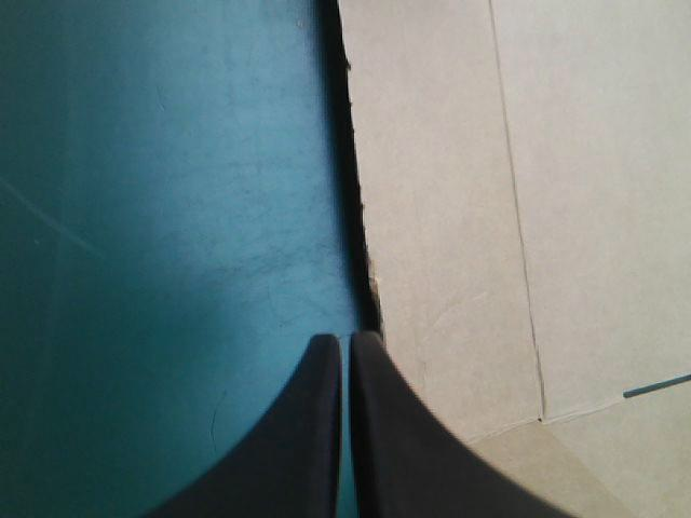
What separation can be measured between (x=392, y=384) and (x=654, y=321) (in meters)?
0.29

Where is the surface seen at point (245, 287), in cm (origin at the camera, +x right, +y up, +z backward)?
(-4.3, -2.5, -23.8)

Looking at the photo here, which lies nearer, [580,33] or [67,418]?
[67,418]

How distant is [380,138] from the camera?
0.27 meters

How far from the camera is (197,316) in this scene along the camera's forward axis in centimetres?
23.1

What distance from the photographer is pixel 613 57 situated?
0.32 m

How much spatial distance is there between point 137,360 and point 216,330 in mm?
33

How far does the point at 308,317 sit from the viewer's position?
0.813 ft

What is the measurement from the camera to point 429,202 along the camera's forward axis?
27.2 cm

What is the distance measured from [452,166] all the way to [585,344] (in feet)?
0.42

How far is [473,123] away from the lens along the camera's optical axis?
0.28 meters

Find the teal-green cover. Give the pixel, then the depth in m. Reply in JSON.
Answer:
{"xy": [163, 216], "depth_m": 0.228}

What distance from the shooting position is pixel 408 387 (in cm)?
9.2

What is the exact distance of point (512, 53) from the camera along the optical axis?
29.4cm

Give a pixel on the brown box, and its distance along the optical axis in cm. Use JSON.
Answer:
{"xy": [518, 194], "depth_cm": 29.1}

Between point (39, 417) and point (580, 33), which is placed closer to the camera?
point (39, 417)

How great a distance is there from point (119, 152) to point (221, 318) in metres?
0.08

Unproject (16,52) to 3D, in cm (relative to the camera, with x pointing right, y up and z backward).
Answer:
(-12.8, 7.1, -21.4)
